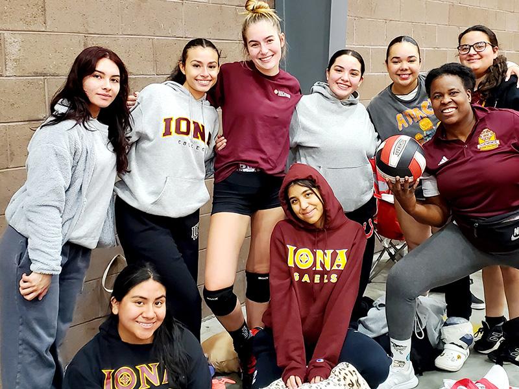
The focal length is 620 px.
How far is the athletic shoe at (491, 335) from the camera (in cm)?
315.4
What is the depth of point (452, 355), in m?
2.990
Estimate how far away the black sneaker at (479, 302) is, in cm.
380.7
